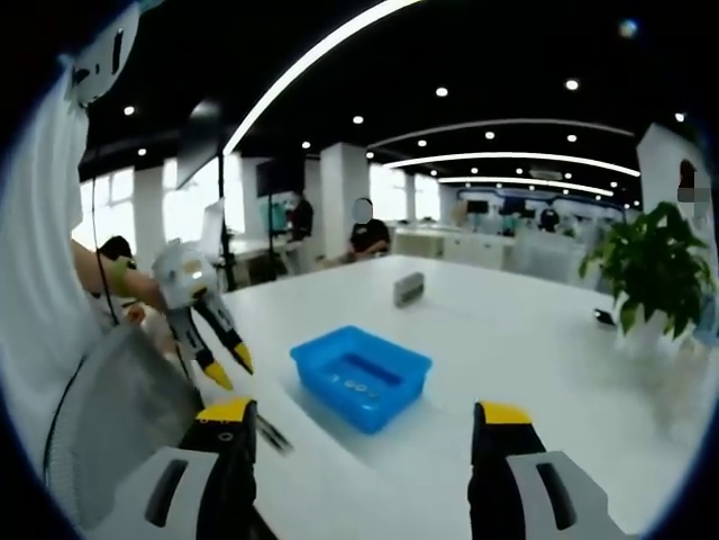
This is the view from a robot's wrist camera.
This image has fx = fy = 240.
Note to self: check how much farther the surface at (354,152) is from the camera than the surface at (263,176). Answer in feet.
6.5 ft
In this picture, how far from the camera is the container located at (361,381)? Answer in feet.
1.1 ft
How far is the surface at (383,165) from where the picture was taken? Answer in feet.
16.3 ft
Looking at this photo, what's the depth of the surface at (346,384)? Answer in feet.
1.1 ft
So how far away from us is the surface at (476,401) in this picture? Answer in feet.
0.9 ft
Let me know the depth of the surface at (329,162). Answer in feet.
12.7 ft
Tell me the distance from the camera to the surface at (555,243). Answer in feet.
3.8 ft
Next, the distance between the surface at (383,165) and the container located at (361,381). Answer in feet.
18.1 ft
